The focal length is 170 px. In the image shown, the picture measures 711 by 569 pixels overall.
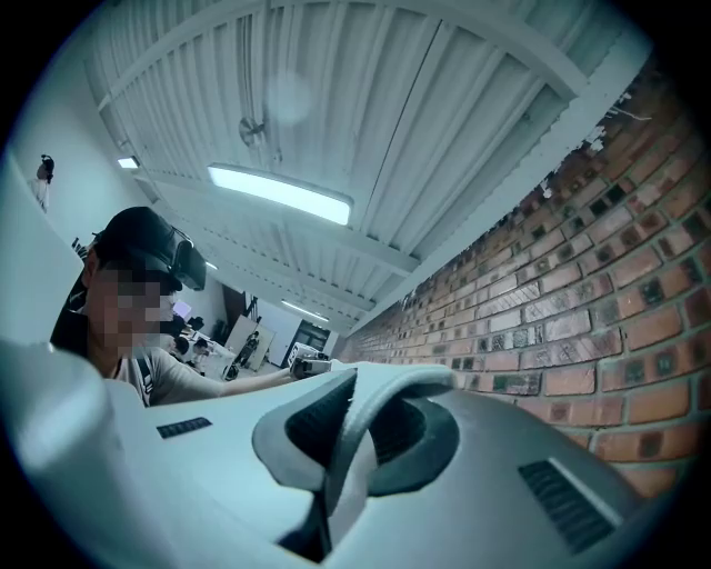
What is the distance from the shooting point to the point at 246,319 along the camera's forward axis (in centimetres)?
551.3

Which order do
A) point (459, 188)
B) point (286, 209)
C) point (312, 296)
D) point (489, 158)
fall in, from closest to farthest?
1. point (489, 158)
2. point (459, 188)
3. point (286, 209)
4. point (312, 296)

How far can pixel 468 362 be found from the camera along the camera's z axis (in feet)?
1.572

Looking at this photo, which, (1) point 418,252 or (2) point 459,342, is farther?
(1) point 418,252

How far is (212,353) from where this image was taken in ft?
8.613

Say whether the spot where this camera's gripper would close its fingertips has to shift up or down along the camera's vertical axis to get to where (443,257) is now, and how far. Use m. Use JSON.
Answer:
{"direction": "up", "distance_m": 0.235}

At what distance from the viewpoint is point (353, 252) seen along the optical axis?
5.167 feet

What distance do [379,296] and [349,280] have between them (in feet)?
1.725

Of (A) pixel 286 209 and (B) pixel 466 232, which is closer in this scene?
(B) pixel 466 232

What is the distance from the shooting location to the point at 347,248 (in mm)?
1556

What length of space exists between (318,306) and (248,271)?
2035mm

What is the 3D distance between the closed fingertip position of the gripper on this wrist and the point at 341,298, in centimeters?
277.8

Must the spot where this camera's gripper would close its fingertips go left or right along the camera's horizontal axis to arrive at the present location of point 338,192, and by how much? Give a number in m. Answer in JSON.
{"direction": "left", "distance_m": 0.103}

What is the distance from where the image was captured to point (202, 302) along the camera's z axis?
4.286 m

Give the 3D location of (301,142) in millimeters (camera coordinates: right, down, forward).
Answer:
(-406, -1027, 961)

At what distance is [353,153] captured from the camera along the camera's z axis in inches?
37.55

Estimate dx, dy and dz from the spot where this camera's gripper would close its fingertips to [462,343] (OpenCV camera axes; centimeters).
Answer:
(38.9, 15.8, 44.1)

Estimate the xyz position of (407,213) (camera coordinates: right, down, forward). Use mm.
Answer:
(378, -566, 1232)

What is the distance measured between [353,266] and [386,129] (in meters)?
1.529

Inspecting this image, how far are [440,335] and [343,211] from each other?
80.6 centimetres

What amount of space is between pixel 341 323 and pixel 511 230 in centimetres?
385.7

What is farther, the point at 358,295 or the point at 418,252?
the point at 358,295

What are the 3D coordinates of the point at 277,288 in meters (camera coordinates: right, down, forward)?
(-2.023, 0.046, 3.978)

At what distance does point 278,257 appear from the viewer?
2662 millimetres

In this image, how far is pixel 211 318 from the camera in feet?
15.950

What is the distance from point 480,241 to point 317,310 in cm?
380.6

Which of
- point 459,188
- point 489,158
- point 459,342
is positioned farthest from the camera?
point 459,188
